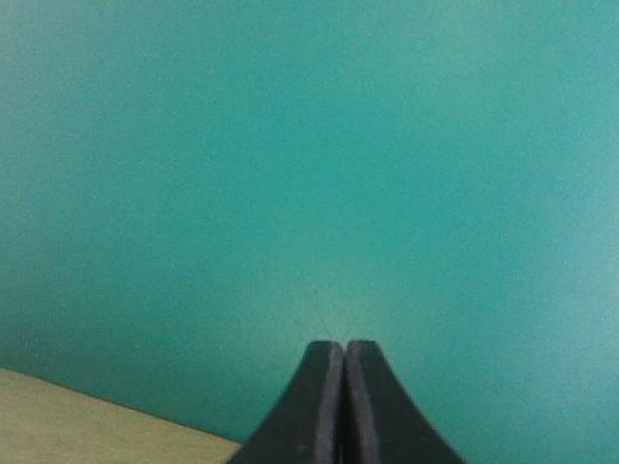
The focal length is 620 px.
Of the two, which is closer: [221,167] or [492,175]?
[492,175]

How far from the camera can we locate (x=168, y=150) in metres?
0.403

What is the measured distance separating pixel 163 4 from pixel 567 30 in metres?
0.280

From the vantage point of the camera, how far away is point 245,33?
38.6 centimetres

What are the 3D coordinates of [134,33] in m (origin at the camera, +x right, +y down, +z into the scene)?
(-0.124, -0.141, 0.448)

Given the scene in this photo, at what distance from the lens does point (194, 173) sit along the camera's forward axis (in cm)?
38.7

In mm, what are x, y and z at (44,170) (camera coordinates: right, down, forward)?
(-196, -46, 473)

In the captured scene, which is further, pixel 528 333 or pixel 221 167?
pixel 221 167

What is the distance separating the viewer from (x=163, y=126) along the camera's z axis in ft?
1.346

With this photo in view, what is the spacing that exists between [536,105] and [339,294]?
0.424ft

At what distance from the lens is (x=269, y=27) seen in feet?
1.232

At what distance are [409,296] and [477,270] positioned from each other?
0.116ft

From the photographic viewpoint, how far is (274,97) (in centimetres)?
36.4

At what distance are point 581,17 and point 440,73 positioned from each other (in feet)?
0.220

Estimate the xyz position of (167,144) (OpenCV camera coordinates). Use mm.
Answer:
(-91, -57, 405)

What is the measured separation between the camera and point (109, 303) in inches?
15.78

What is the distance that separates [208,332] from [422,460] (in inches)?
11.32

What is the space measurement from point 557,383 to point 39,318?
1.113 feet

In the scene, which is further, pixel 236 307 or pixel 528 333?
pixel 236 307

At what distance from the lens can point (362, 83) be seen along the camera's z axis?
0.330m

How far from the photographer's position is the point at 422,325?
285 millimetres
